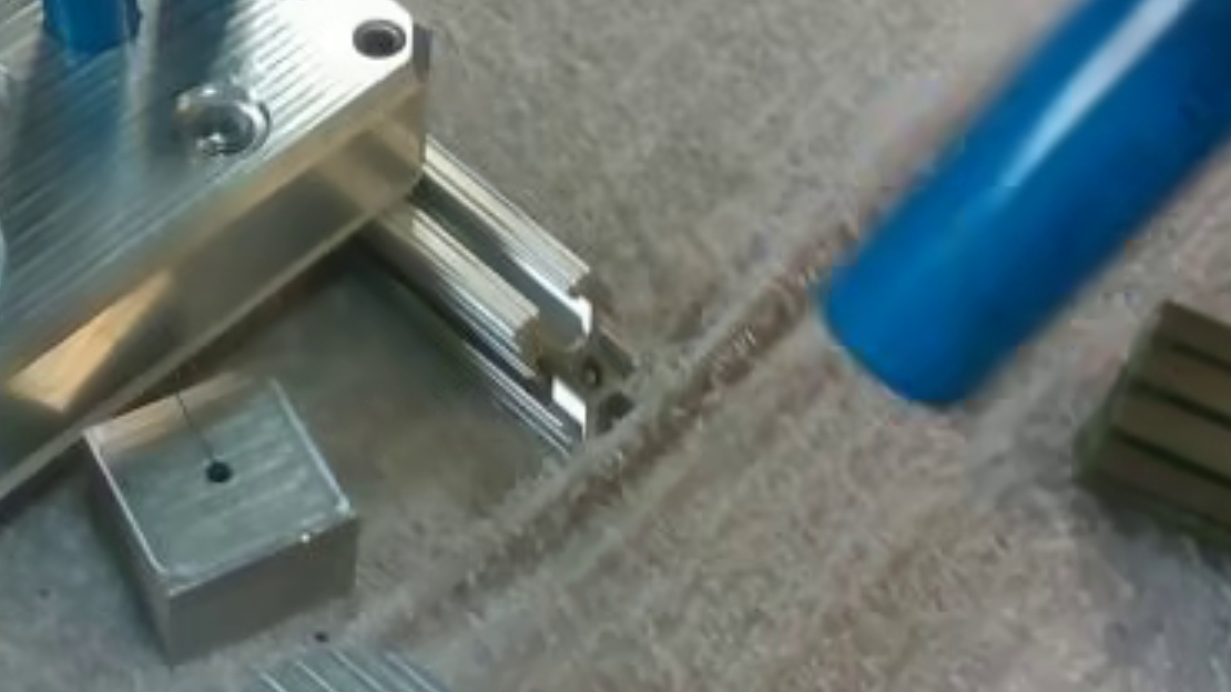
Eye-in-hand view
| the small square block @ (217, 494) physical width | 4.0 centimetres. |
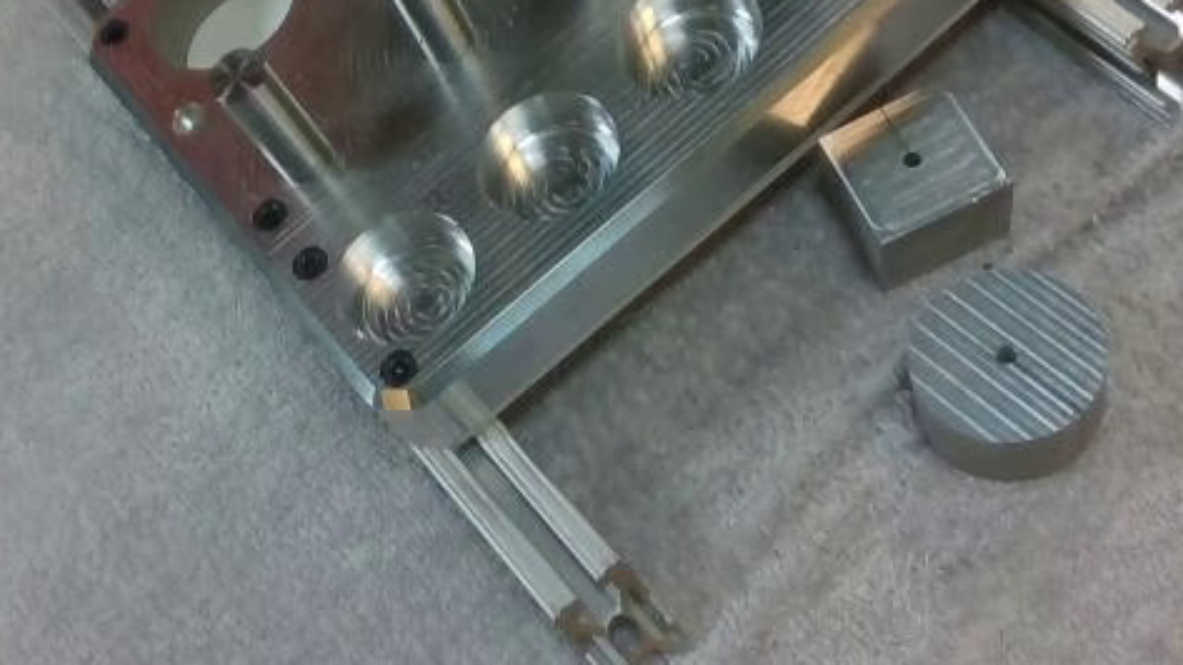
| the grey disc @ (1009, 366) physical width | 4.8 centimetres. |
